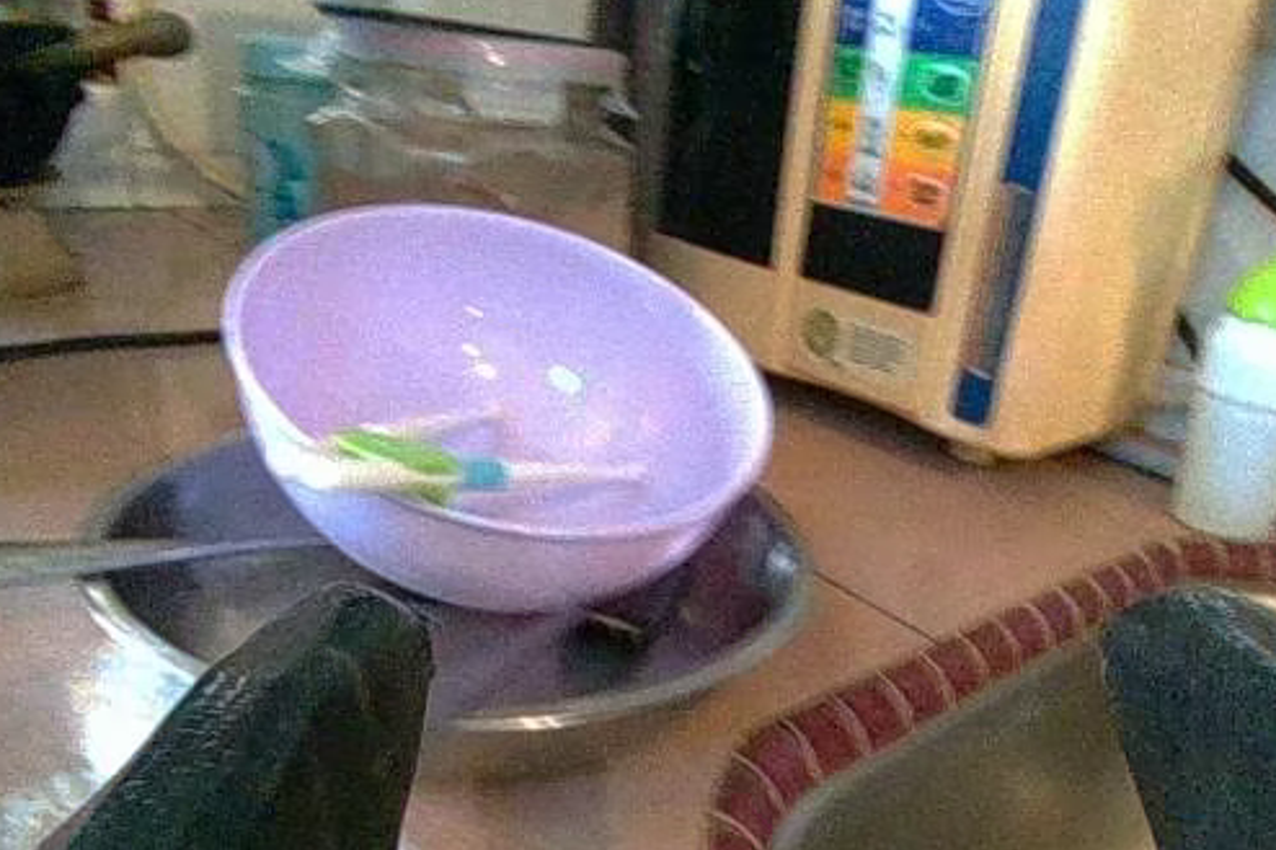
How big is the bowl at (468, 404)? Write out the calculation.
Physical span ≈ 13.3 cm
Edges: (222, 316), (735, 499)
Span in pixels = √((735 - 222)² + (499 - 316)²) = 545 px
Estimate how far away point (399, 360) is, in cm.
31.1
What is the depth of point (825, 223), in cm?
43.2
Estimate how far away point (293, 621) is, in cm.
8.5
